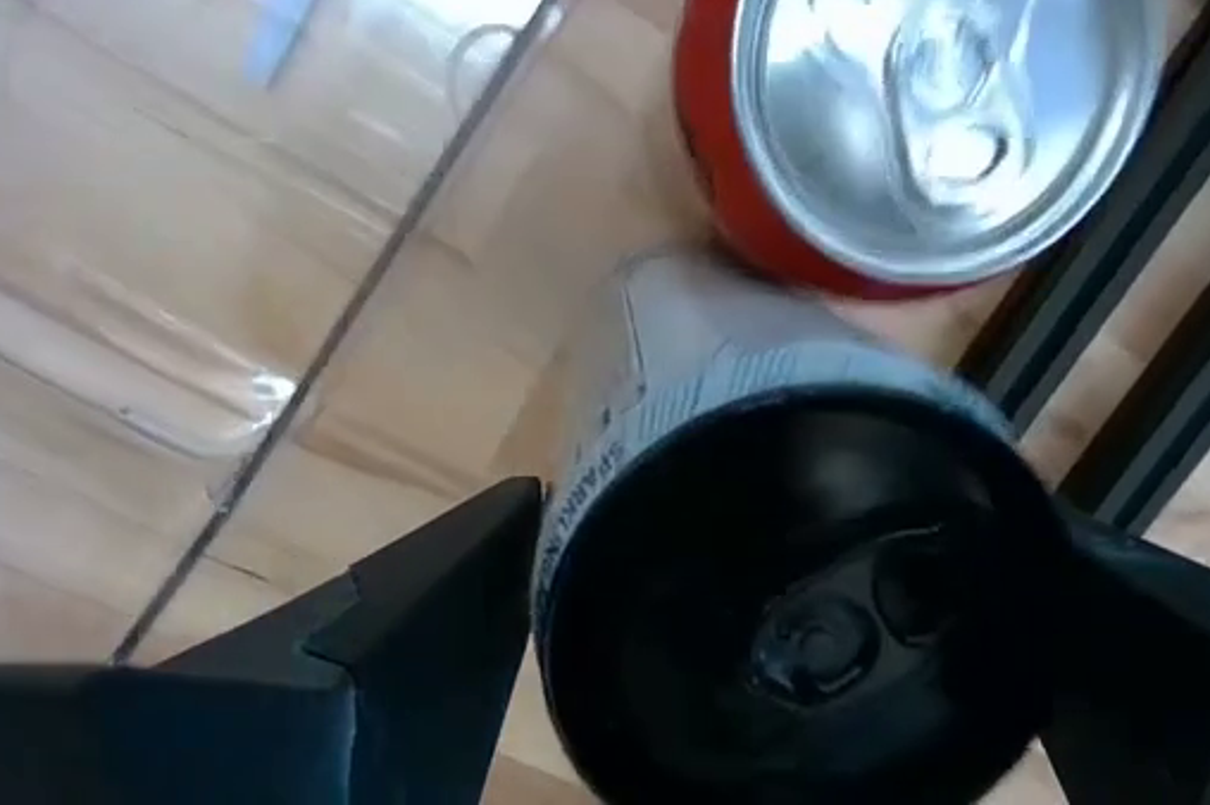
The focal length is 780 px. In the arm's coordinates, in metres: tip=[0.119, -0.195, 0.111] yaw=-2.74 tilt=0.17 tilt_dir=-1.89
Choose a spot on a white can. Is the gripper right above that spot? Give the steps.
White can: pixel (741, 413)
Where the gripper would land: (756, 513)
Gap right in the image ≈ -0.008 m
Gap up in the image ≈ 0.022 m
Image right, in the arm's axes = (cos(yaw), sin(yaw)) = (cos(-2.74), sin(-2.74)) = (-0.920, -0.391)
Image up, in the arm's axes = (-sin(yaw), cos(yaw)) = (0.391, -0.920)
Move = gap right × image right + gap up × image up = -0.008 × (-0.920, -0.391) + 0.022 × (0.391, -0.920) = (0.016, -0.017) m
Target = tip + move = (0.119, -0.195) + (0.016, -0.017) = (0.135, -0.212) m
Length of the move = √(0.016² + (-0.017)²) = 0.023 m
Lined up (within 0.02 m)? 0.023 ≥ 0.02, so no
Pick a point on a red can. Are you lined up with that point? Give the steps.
Red can: pixel (922, 103)
Where the gripper would land: (756, 513)
Gap right in the image ≈ 0.018 m
Gap up in the image ≈ 0.054 m
Image right, in the arm's axes = (cos(yaw), sin(yaw)) = (cos(-2.74), sin(-2.74)) = (-0.920, -0.391)
Image up, in the arm's axes = (-sin(yaw), cos(yaw)) = (0.391, -0.920)
Move = gap right × image right + gap up × image up = 0.018 × (-0.920, -0.391) + 0.054 × (0.391, -0.920) = (0.005, -0.057) m
Target = tip + move = (0.119, -0.195) + (0.005, -0.057) = (0.124, -0.252) m
Length of the move = √(0.005² + (-0.057)²) = 0.057 m
Lined up (within 0.02 m)? 0.057 ≥ 0.02, so no
